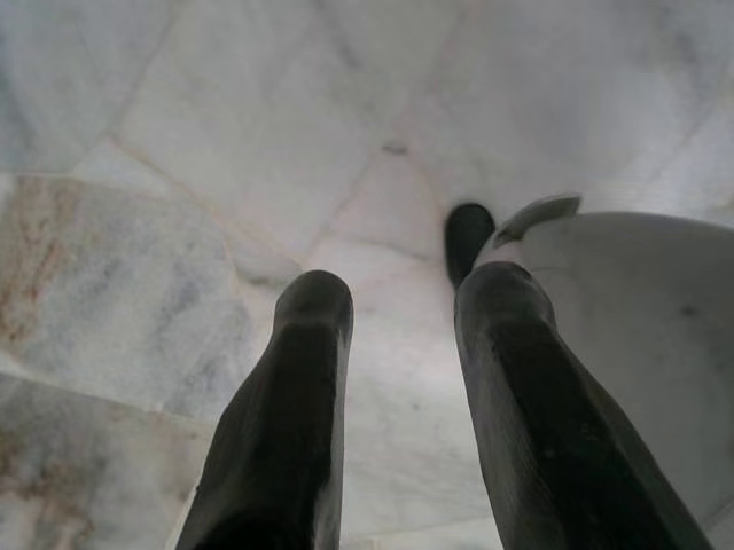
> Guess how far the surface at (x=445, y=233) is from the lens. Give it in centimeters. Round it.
Estimated at 58 cm.
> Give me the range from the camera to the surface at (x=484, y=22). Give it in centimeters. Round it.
Roughly 53 cm.
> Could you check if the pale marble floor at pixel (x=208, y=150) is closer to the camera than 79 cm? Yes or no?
yes
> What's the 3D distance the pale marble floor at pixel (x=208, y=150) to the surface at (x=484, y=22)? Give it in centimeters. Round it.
37 cm or so.
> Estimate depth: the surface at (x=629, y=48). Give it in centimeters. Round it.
Approximately 53 cm.
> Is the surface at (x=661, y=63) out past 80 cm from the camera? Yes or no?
no
